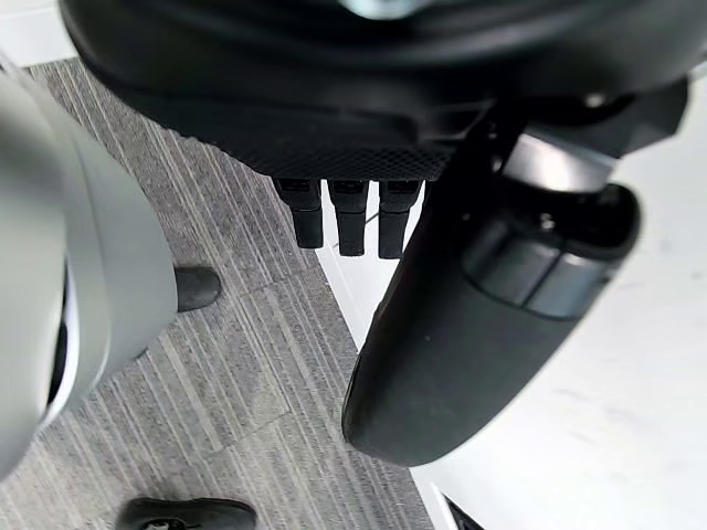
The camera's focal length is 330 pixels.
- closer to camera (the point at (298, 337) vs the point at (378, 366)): point at (378, 366)
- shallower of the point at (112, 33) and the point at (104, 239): point at (112, 33)
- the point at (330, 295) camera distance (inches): 23.3
